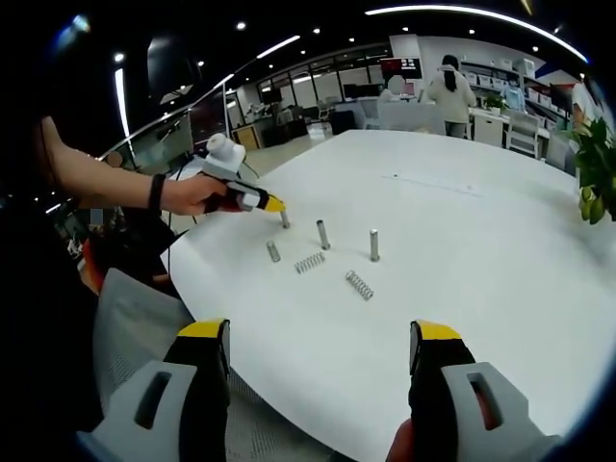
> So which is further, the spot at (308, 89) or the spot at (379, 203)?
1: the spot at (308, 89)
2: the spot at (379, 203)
1
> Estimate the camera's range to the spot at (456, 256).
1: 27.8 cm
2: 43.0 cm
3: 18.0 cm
1
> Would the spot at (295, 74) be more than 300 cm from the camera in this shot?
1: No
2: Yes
2
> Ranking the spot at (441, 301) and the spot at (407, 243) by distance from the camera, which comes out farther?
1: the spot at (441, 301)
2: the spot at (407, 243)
2
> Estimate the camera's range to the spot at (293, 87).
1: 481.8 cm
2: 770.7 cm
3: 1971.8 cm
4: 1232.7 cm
1
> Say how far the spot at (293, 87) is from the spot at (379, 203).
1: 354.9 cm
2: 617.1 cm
2
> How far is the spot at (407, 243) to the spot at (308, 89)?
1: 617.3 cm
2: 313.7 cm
1
